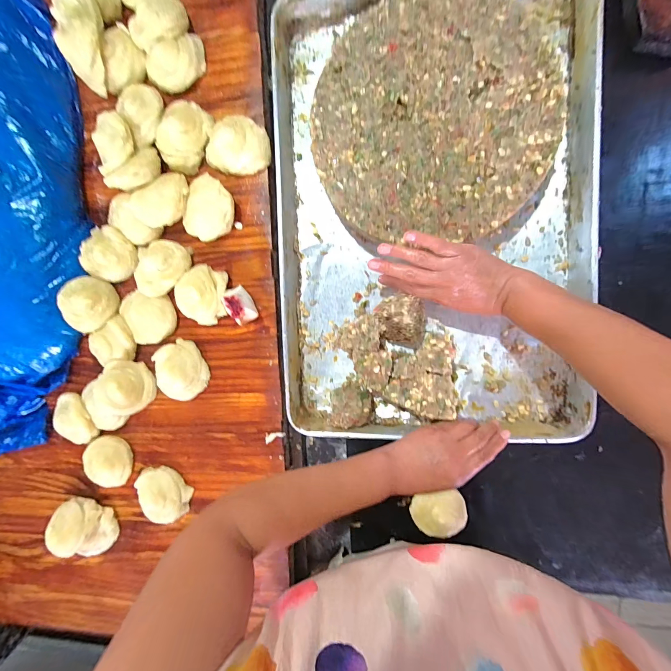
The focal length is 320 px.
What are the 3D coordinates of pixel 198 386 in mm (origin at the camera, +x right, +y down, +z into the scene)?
(-208, 78, 490)

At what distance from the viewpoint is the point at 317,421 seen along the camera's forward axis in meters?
0.483

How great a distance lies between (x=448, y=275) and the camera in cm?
38.3

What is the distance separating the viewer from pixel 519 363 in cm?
45.4

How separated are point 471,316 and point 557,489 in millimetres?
289

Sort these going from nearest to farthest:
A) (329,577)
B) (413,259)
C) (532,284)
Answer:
(329,577) → (532,284) → (413,259)

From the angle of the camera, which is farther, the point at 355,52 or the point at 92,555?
the point at 92,555

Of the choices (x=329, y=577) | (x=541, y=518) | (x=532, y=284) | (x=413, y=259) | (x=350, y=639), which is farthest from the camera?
(x=541, y=518)

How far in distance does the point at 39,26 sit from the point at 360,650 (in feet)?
2.772

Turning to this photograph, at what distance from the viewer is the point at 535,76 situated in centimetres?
37.9

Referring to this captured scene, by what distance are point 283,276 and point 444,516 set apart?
0.421 meters

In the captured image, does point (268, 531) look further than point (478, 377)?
No

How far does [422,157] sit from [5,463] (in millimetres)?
847

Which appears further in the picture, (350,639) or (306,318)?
(306,318)

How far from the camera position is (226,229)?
0.461 meters

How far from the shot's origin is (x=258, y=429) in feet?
1.611

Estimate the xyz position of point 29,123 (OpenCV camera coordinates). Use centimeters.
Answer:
(-43.5, -30.1, 45.7)

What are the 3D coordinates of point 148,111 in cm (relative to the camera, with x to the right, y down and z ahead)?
(-26.2, -31.4, 45.1)

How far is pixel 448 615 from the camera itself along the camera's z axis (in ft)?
0.858

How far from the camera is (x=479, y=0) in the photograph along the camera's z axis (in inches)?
14.91

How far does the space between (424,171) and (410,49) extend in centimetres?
14.8

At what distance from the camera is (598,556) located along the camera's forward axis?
47.7 cm

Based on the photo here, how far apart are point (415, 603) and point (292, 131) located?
58.2 centimetres
